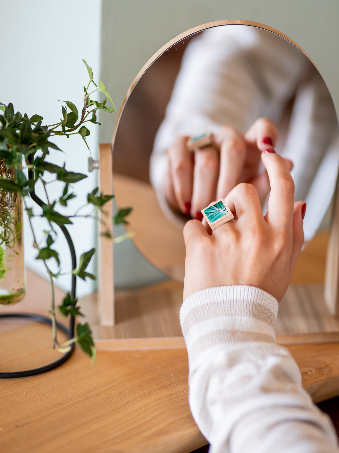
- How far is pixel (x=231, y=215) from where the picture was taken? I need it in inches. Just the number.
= 20.9
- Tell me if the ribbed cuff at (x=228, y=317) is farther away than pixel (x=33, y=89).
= no
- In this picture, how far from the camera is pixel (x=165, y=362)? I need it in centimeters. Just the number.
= 60.6
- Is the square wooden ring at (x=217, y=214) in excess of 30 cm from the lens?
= yes
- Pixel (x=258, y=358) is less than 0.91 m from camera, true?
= yes
